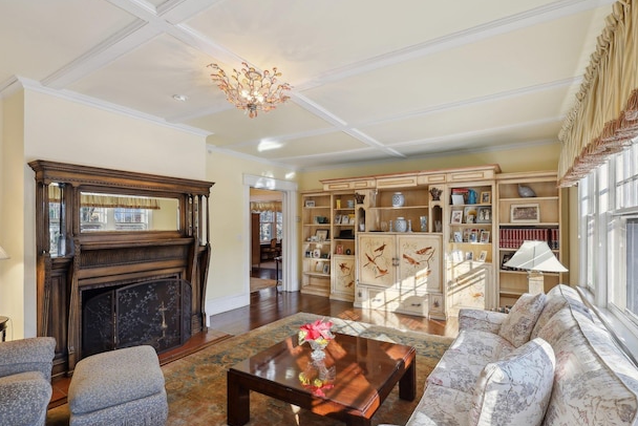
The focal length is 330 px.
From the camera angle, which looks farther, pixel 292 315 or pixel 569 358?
pixel 292 315

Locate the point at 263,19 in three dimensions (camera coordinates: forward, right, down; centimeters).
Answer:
(194, -32, -112)

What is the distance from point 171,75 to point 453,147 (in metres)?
4.02

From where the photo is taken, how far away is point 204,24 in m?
1.99

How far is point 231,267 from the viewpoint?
532 cm

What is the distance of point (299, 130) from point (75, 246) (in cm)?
261

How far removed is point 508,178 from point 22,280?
18.3 feet

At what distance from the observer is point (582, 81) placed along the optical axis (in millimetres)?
2617

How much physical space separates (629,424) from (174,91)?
11.3ft

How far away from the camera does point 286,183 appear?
6.55m

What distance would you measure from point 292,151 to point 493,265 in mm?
3462

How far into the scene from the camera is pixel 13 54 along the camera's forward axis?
242 cm

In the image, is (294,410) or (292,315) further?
(292,315)

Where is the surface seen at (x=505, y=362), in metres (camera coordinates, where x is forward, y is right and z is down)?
(1.29, 0.74, 0.60)

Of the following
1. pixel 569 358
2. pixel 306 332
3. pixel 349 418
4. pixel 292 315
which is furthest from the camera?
pixel 292 315

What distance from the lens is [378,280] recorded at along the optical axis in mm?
5430

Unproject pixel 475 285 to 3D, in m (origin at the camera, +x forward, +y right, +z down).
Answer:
(4.73, 2.28, 1.06)

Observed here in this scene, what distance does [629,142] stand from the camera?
67.3 inches

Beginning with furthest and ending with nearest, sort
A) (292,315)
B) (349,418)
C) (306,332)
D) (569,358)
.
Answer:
(292,315) > (306,332) > (349,418) > (569,358)

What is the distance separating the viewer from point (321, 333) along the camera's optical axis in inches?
92.1

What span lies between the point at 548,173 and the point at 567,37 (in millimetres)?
2760

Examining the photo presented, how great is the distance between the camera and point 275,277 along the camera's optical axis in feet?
28.1

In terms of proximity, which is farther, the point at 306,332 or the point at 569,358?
the point at 306,332
